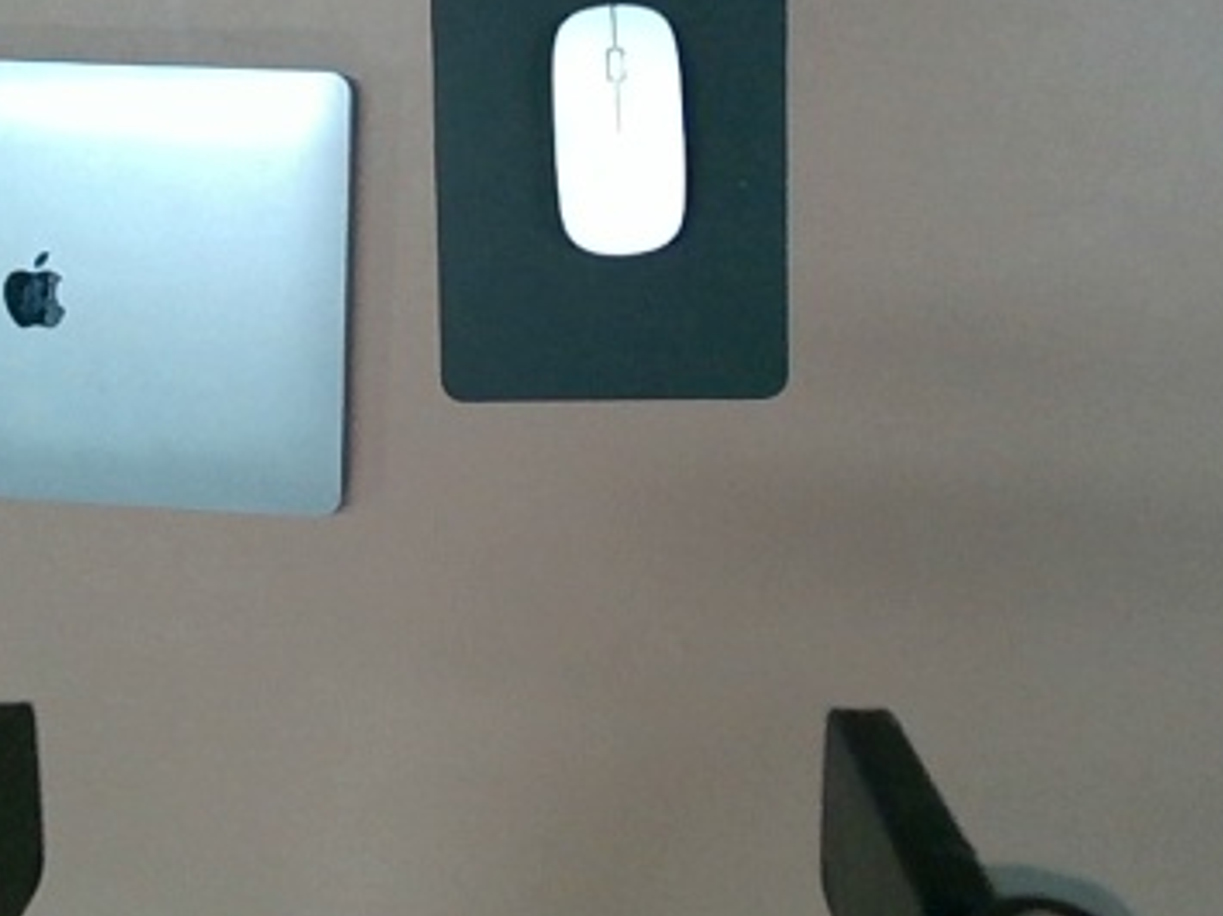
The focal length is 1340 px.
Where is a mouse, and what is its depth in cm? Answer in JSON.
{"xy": [614, 129], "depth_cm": 60.4}
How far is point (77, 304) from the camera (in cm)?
63.7
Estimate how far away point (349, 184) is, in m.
0.631
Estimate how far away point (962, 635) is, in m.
0.640
